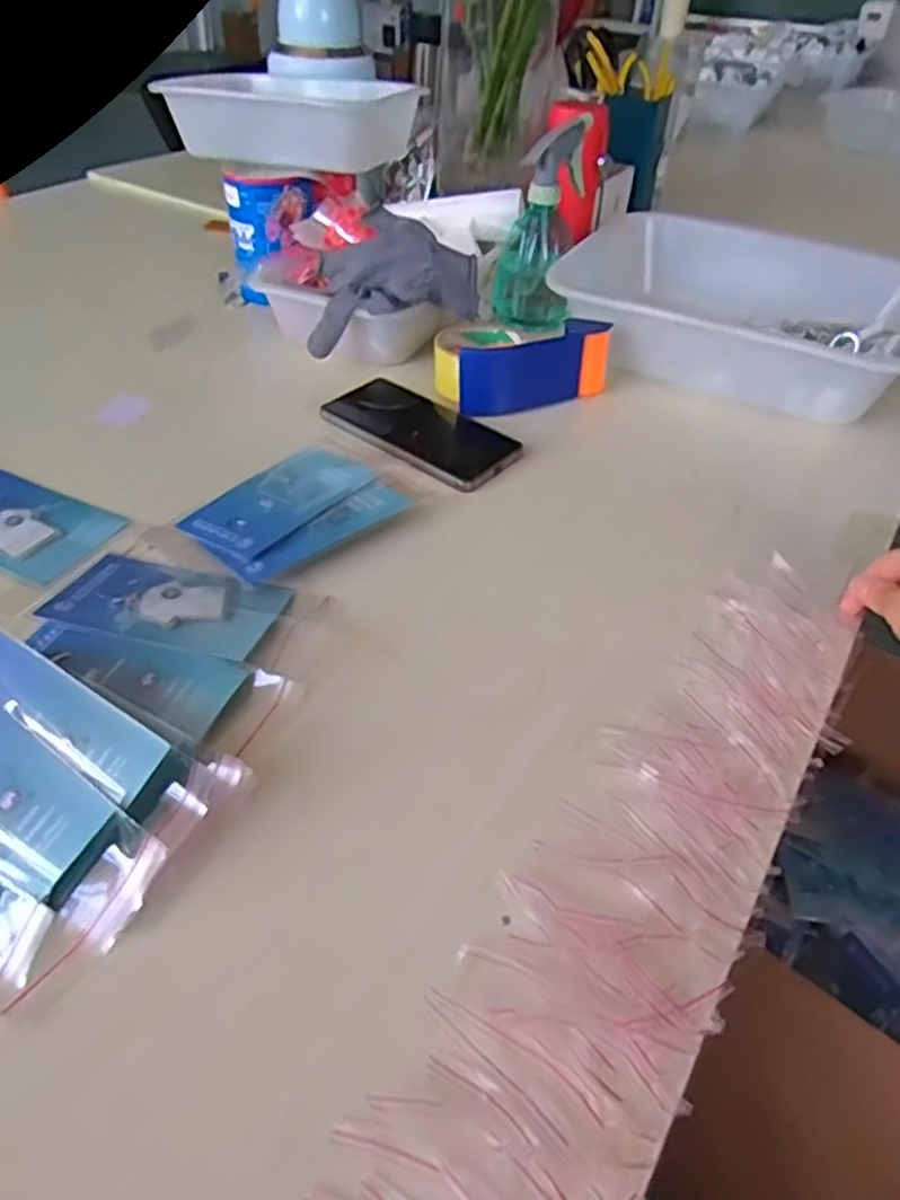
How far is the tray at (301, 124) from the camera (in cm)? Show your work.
Edges: (149, 90), (417, 105)
Real span ≈ 27.8 cm
Apparent span = √((417 − 149)² + (105 − 90)²) = 268 px
Focal length ≈ 770 px
Distance = focal length × real span ÷ apparent span = 770 × 27.8 ÷ 268 = 79.9 cm
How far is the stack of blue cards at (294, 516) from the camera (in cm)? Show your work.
Edges: (177, 527), (409, 501)
Real span ≈ 16.9 cm
Apparent span = √((409 − 177)² + (527 − 501)²) = 233 px
Distance = focal length × real span ÷ apparent span = 770 × 16.9 ÷ 233 = 55.8 cm
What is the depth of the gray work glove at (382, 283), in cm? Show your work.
Edges: (319, 274), (476, 274)
Real span ≈ 14.6 cm
Apparent span = 476 − 319 = 157 px
Distance = focal length × real span ÷ apparent span = 770 × 14.6 ÷ 157 = 71.6 cm
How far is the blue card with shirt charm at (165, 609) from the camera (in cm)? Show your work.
Edges: (36, 614), (294, 592)
Real span ≈ 16.0 cm
Apparent span = √((294 − 36)² + (614 − 592)²) = 259 px
Distance = focal length × real span ÷ apparent span = 770 × 16.0 ÷ 259 = 47.6 cm
